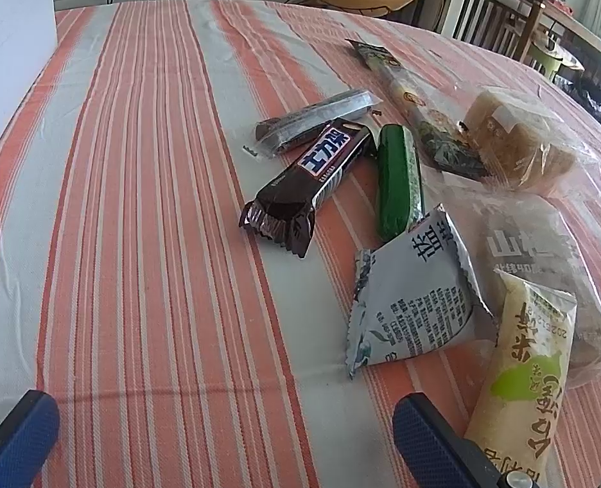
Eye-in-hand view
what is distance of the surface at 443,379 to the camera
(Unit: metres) Roughly 0.135 metres from the viewpoint.
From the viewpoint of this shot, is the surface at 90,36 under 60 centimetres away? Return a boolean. true
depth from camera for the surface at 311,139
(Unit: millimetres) That's 216 millimetres.
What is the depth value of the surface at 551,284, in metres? Roughly 0.158 metres.
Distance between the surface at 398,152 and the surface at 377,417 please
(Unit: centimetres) I get 13.1 centimetres.
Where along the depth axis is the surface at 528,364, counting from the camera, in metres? Its depth is about 0.115 metres.
